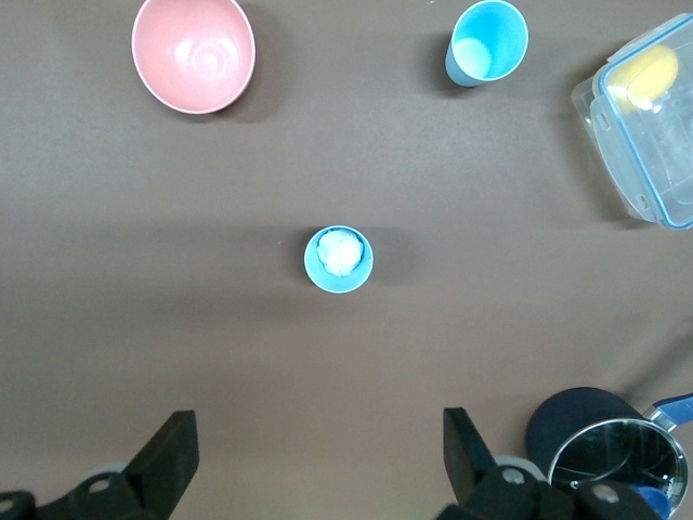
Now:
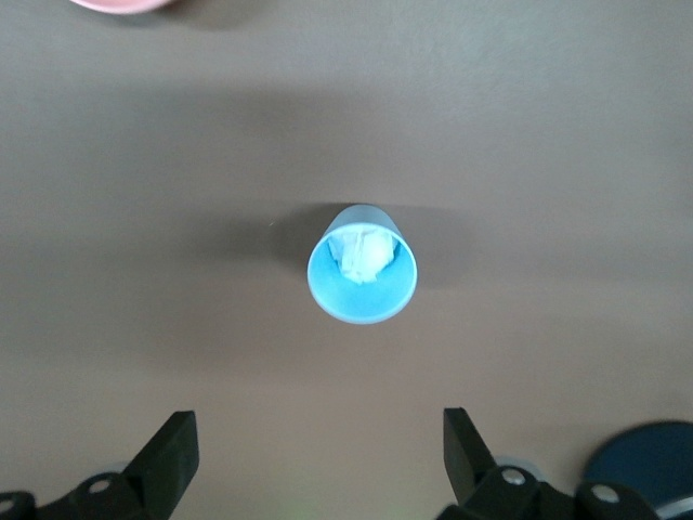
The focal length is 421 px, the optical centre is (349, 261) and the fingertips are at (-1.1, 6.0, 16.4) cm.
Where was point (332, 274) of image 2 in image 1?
[320, 270]
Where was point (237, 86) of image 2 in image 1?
[259, 155]
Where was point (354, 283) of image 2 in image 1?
[335, 276]
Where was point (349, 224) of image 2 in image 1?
[330, 231]
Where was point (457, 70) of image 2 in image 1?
[394, 142]
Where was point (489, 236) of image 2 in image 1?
[427, 245]
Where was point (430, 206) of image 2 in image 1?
[384, 225]
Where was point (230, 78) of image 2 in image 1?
[255, 150]
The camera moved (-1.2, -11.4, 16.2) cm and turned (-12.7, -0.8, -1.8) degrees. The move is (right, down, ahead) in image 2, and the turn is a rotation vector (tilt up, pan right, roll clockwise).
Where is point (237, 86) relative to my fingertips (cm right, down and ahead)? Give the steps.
In image 1: (259, 155)
Lens distortion: small
Corrected for the turn = (259, 155) rotated by (12.7, 0.8, 1.8) degrees = (263, 46)
Parallax in y = 46 - 86 = -40 px
Pixels from centre = 46 - 261 = -215 px
Depth = (focal length · move down - pixels from centre · move ahead) / parallax = (421 · (-11.4) - (-215) · 16.2) / (-40) = (-4799.4 - (-3483)) / (-40) = -1316.4 / (-40) = 32.9 cm
Right of the camera ≈ -8.8 cm
Down from the camera ≈ -13.9 cm
Offset = (right, down, depth) - fingertips = (-8.8, -13.9, 32.9) - (-1.1, 6.0, 16.4) = (-7.7, -19.9, 16.5) cm
Would the fingertips close on that exact spot? no
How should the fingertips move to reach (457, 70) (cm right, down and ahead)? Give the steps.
In image 1: (394, 142)
Lens distortion: small
Corrected for the turn = (394, 142) rotated by (12.7, 0.8, 1.8) degrees = (410, 34)
Parallax in x = 410 - 457 = -47 px
Pixels from centre = 410 - 349 = 61 px
Depth = (focal length · move right - pixels from centre · move ahead) / parallax = (421 · (-1.2) - 61 · 16.2) / (-47) = (-505.2 - 988.2) / (-47) = -1493.4 / (-47) = 31.8 cm
Right of the camera = (x - centre x) · depth / focal length = (457 - 349) · 31.8 / 421 = 8.2 cm
Down from the camera = (y - centre y) · depth / focal length = (70 - 261) · 31.8 / 421 = -14.4 cm
Offset = (right, down, depth) - fingertips = (8.2, -14.4, 31.8) - (-1.1, 6.0, 16.4) = (9.3, -20.4, 15.4) cm
Would the fingertips close on that exact spot? no
